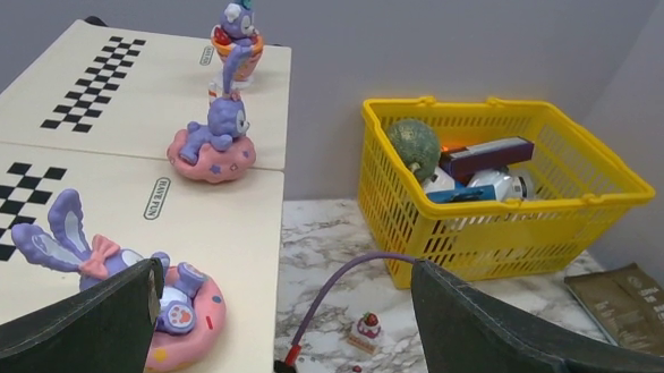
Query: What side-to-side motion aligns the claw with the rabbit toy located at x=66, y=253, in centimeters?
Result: 9.9 cm to the left
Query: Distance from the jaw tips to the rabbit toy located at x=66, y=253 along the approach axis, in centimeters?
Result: 3.0 cm
